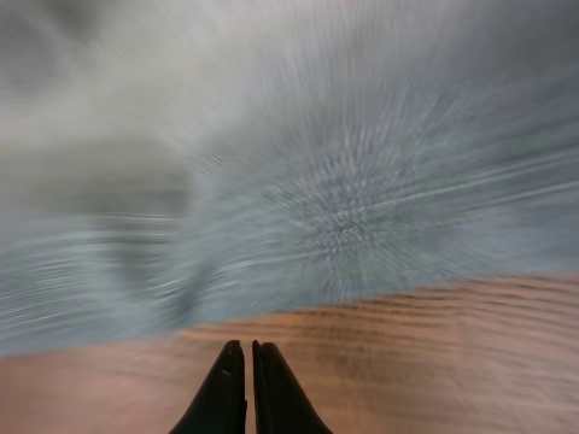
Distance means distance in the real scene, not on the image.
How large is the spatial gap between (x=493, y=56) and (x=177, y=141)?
7.8 cm

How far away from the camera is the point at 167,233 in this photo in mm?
109

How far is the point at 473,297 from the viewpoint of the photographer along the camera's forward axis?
0.354 ft

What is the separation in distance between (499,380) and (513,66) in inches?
3.28

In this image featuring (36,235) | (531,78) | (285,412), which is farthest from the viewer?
(36,235)

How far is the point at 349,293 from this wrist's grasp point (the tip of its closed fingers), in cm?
3.2

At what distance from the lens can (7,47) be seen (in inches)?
3.84

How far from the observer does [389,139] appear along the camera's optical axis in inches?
3.86

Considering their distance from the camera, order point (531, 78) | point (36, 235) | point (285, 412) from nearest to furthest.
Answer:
point (285, 412)
point (531, 78)
point (36, 235)

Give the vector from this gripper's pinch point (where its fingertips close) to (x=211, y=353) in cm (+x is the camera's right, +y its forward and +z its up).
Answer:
(-1.6, 2.4, -0.8)

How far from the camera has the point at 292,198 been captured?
4.08 inches

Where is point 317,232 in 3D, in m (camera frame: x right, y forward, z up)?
(0.007, 0.106, -0.004)

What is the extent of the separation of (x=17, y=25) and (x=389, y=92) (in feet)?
0.318

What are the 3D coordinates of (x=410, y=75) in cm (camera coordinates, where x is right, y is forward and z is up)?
(2.8, 9.4, 3.3)

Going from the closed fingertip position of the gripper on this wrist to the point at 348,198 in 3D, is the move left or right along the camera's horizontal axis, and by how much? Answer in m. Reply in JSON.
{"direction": "right", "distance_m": 0.023}

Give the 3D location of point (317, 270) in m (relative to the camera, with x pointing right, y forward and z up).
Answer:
(0.008, 0.109, -0.015)

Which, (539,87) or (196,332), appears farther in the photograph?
(196,332)

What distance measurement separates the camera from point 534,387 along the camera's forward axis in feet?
0.375

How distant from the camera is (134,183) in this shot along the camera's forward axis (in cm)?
10.6

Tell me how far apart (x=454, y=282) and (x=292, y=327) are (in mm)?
46

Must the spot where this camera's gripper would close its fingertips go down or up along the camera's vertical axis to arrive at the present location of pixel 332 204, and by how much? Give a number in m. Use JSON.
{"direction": "up", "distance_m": 0.038}

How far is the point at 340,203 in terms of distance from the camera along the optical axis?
0.339ft

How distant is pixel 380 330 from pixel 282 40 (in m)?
0.081

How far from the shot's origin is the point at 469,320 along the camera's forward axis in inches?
4.32

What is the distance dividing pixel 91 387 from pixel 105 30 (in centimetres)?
11.2

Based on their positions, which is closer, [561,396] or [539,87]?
[539,87]
